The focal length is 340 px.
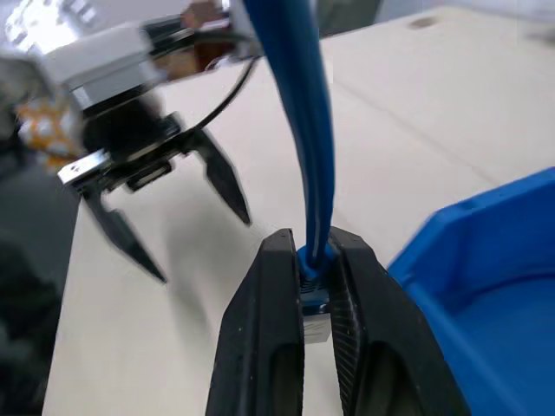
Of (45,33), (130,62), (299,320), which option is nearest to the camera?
(299,320)

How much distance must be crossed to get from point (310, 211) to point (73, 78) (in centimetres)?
13.5

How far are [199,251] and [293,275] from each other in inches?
9.16

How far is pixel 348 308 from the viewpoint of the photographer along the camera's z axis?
6.6 cm

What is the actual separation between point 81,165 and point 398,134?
321mm

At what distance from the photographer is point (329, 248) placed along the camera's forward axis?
0.263 feet

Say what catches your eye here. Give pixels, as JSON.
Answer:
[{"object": "blue cable", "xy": [299, 113]}]

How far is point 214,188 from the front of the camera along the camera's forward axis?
10.28 inches

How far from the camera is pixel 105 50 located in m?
0.148

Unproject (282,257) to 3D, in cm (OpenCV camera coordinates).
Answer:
(0.2, 1.0, 7.4)

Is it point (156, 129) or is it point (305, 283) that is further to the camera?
point (156, 129)

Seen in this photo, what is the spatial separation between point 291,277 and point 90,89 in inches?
5.26

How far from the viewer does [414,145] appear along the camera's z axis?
0.367 m

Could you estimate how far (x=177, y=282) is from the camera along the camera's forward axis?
274 millimetres

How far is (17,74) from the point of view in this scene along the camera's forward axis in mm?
207

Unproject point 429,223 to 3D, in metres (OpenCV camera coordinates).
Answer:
(0.080, 0.007, 0.176)

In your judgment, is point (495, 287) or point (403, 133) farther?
point (403, 133)

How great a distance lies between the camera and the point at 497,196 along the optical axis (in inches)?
7.11
